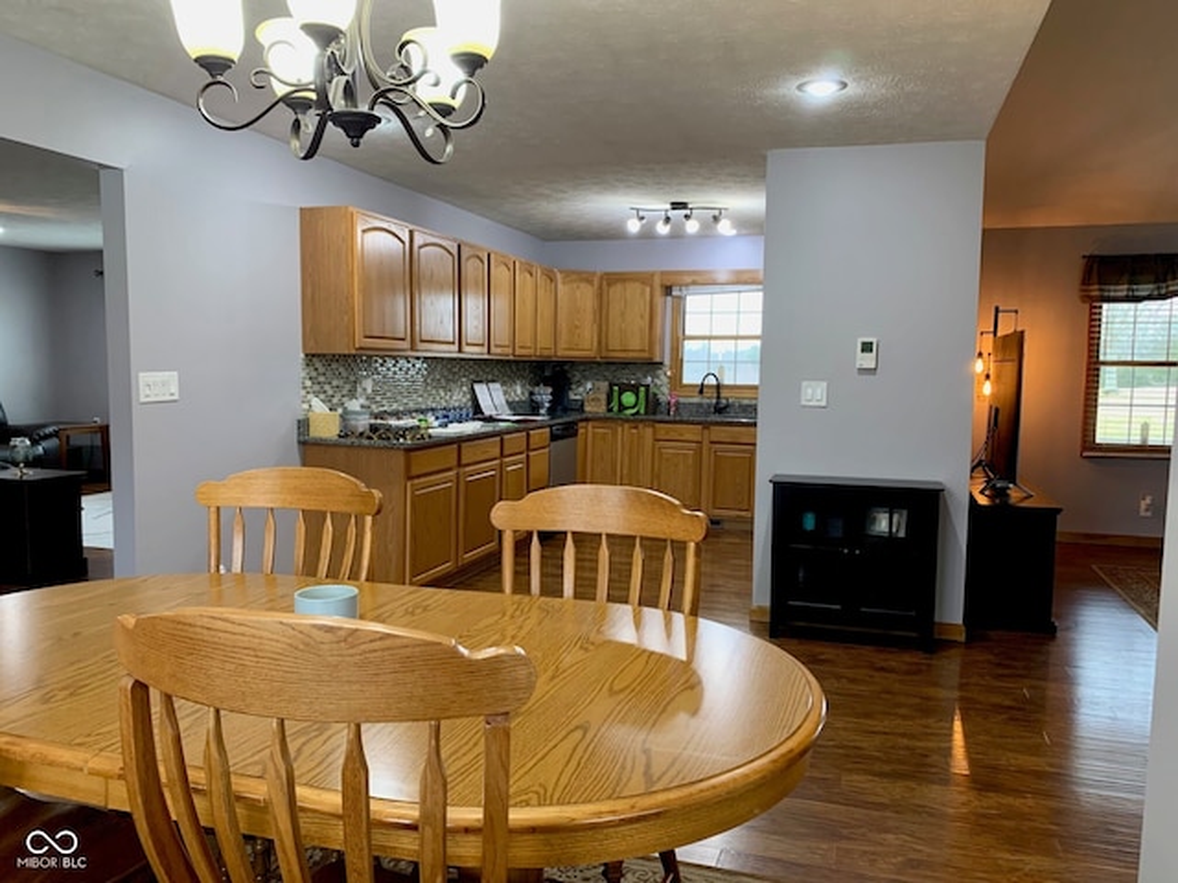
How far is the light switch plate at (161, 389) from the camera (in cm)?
333.6
